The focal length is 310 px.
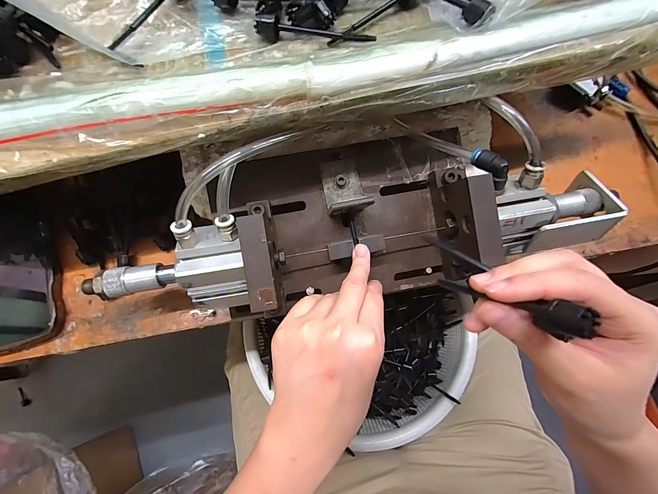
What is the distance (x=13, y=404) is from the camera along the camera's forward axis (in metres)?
0.918

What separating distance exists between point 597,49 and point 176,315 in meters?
0.421

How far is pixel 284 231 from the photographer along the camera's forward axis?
0.293 metres

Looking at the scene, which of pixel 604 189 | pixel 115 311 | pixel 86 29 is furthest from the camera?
pixel 115 311

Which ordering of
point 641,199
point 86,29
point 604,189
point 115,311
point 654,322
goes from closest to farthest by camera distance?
point 654,322 → point 86,29 → point 604,189 → point 115,311 → point 641,199

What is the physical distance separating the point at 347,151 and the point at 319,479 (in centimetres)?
25.9

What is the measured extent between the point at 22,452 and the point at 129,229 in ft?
2.088

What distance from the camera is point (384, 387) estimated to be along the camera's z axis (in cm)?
43.7

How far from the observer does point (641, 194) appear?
1.177 ft

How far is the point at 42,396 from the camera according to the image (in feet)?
3.059

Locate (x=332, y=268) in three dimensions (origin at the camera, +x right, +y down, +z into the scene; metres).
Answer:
(0.004, 0.020, 0.296)

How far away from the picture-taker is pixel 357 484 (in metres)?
0.392

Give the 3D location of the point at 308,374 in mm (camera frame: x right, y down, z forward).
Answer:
(-12, 77, 186)

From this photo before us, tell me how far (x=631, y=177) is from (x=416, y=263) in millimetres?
297

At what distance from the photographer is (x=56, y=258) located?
322mm

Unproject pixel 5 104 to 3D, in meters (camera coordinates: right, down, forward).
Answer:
(-0.211, -0.093, 0.201)

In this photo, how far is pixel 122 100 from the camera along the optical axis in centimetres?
19.7

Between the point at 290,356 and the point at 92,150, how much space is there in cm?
18.9

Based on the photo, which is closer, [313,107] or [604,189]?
[313,107]

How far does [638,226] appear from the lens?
1.125ft

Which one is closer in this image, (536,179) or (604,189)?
(536,179)

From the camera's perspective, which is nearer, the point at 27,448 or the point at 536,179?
the point at 536,179

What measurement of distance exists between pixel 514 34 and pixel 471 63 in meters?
0.036
